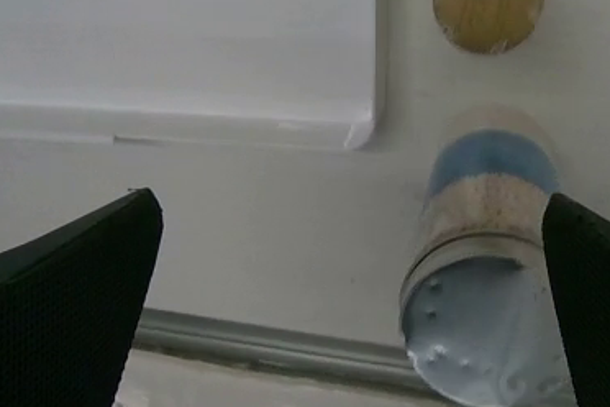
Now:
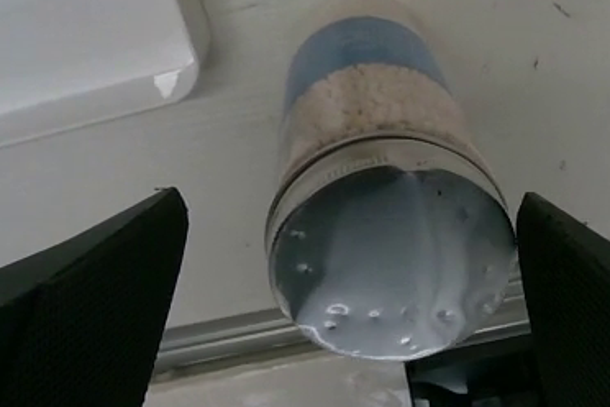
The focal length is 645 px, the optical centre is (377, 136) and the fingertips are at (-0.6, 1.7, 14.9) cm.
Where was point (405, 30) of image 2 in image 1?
[543, 154]
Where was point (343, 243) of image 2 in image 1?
[462, 302]
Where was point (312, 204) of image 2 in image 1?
[454, 264]
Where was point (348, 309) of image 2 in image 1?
[447, 352]
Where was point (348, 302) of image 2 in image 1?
[449, 347]
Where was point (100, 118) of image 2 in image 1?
[287, 145]
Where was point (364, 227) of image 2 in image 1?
[480, 296]
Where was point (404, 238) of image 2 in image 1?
[505, 314]
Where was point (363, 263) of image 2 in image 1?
[470, 322]
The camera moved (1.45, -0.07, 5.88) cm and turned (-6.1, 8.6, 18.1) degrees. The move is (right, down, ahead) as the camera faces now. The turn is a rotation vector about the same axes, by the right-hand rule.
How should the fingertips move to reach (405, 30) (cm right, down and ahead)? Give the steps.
In image 1: (543, 154)
Lens distortion: small
Without the rotation = (543, 154) rotated by (6.1, -8.6, -18.1) degrees = (432, 50)
Shift in x = 432 - 405 = 27 px
Pixels from centre = 432 - 377 = 55 px
Depth = (focal length * move right - pixels from centre * move ahead) / shift = (645 * 1.45 - 55 * 5.88) / 27 = (935.25 - 323.4) / 27 = 611.85 / 27 = 22.7 cm
Right of the camera = (x - centre x) * depth / focal length = (405 - 377) * 22.7 / 645 = 1.0 cm
Down from the camera = (y - centre y) * depth / focal length = (30 - 136) * 22.7 / 645 = -3.7 cm
From the fingertips = (right, down, depth) - fingertips = (1.0, -3.7, 22.7) - (-0.6, 1.7, 14.9) = (1.6, -5.4, 7.8) cm
Between the fingers? no
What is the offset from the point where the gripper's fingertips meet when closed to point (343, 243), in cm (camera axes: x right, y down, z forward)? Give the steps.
In image 1: (462, 302)
Lens distortion: small
Without the rotation = (462, 302) rotated by (6.1, -8.6, -18.1) degrees = (401, 211)
Shift in x = 401 - 343 = 58 px
Pixels from centre = 401 - 377 = 24 px
Depth = (focal length * move right - pixels from centre * move ahead) / shift = (645 * 1.45 - 24 * 5.88) / 58 = (935.25 - 141.12) / 58 = 794.13 / 58 = 13.7 cm
Right of the camera = (x - centre x) * depth / focal length = (343 - 377) * 13.7 / 645 = -0.7 cm
Down from the camera = (y - centre y) * depth / focal length = (243 - 136) * 13.7 / 645 = 2.3 cm
From the fingertips = (right, down, depth) - fingertips = (-0.7, 2.3, 13.7) - (-0.6, 1.7, 14.9) = (-0.1, 0.6, -1.2) cm
Between the fingers? yes
